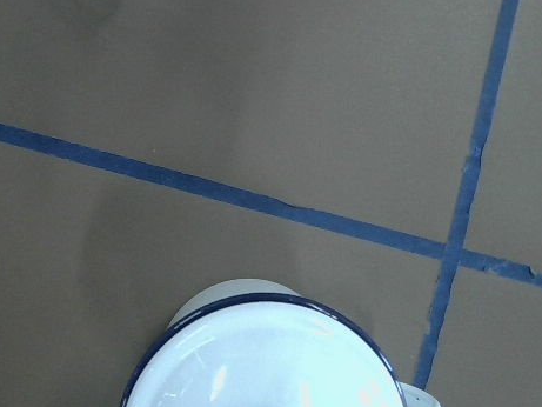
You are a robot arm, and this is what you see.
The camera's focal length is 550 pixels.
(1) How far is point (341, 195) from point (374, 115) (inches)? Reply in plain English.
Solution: The direct distance between point (341, 195) and point (374, 115) works out to 2.2 inches.
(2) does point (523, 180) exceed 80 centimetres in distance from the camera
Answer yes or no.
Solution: no
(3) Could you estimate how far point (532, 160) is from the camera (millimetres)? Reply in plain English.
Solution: The camera is separated from point (532, 160) by 367 millimetres.
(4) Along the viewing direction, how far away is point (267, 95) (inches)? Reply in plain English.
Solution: Measured from the camera, point (267, 95) is 13.6 inches away.
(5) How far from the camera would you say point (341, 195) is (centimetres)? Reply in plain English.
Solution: Relative to the camera, point (341, 195) sits at a depth of 35.0 centimetres.
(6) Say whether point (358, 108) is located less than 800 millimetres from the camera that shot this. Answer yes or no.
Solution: yes
